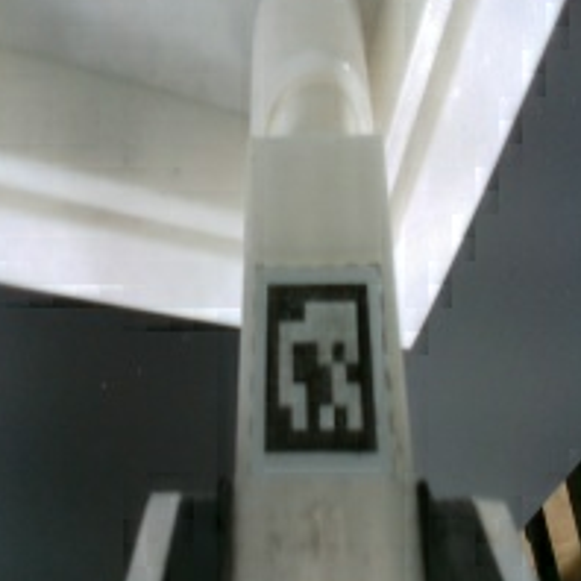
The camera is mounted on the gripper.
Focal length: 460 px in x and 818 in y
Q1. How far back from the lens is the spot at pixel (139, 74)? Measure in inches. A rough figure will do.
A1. About 6 inches.

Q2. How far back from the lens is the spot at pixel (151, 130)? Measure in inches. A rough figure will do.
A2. About 6 inches.

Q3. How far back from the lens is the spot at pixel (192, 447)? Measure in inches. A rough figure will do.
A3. About 10 inches.

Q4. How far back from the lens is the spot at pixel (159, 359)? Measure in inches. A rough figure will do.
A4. About 8 inches.

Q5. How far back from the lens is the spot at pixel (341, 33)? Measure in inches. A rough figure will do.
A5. About 5 inches.

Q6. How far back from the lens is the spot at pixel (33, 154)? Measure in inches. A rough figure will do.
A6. About 5 inches.

